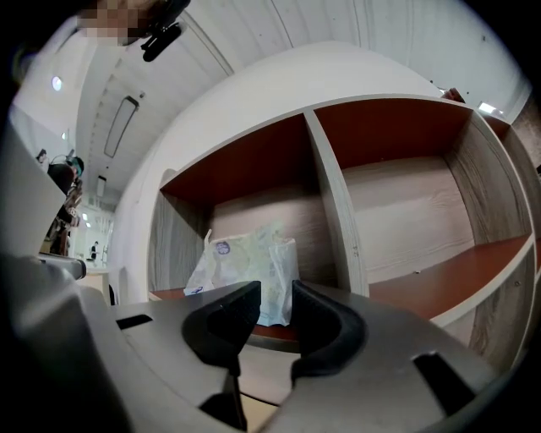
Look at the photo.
Give me the depth of pixel [353, 167]. Report lengths in centimeters.
20.7 cm.
Report the depth value at pixel [374, 170]. Report lengths in centimeters.
19.0 cm.
Where in the image can you see an upright divider?
[338, 199]
